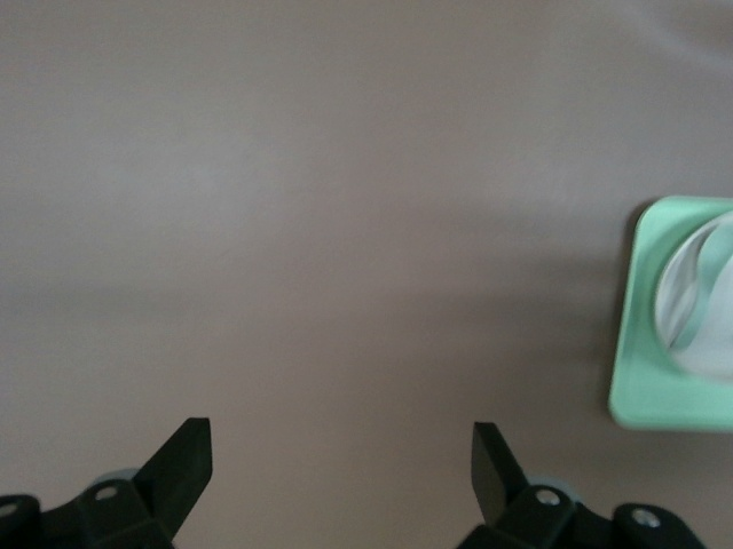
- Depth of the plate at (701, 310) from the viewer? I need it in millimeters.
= 490
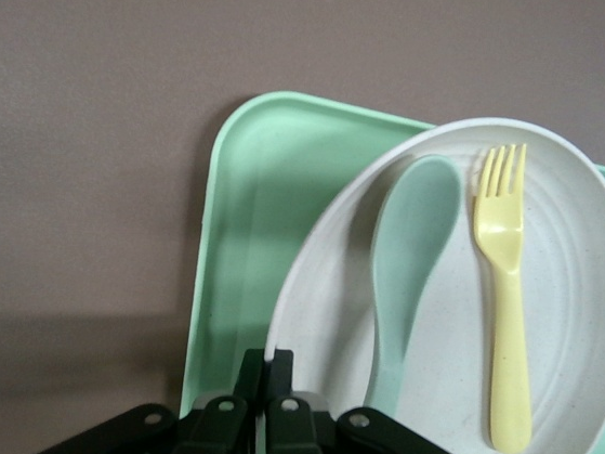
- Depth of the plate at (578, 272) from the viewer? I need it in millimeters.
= 203
